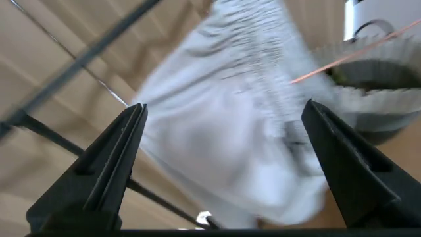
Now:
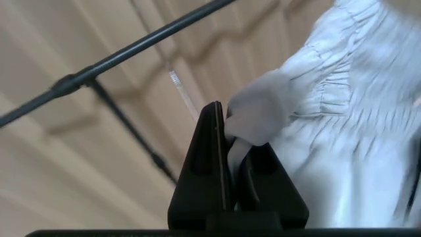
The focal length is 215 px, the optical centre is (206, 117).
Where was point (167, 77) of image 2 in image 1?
[108, 96]
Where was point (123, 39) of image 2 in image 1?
[50, 71]
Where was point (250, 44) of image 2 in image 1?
[179, 46]
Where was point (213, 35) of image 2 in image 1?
[141, 47]
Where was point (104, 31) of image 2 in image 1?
[27, 68]
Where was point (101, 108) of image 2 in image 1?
[47, 146]
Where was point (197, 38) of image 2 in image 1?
[126, 52]
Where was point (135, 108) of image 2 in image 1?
[85, 135]
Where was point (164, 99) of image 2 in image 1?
[112, 118]
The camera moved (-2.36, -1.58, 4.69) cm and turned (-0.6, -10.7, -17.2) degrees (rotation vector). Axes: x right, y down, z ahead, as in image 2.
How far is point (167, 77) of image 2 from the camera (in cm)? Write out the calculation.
Match in image 1: (108, 96)
Lens distortion: small
With the camera's turn undone = (108, 96) rotated by (0.6, 10.7, 17.2) degrees = (163, 74)
Shift in x = 163 − 167 = -4 px, too small to triangulate
Depth by eye ≈ 60.8 cm
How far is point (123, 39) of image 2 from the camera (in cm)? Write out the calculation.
Match in image 1: (50, 71)
Lens distortion: small
With the camera's turn undone = (50, 71) rotated by (0.6, 10.7, 17.2) degrees = (122, 39)
Shift in x = 122 − 123 = -1 px, too small to triangulate
Depth by eye ≈ 54.7 cm
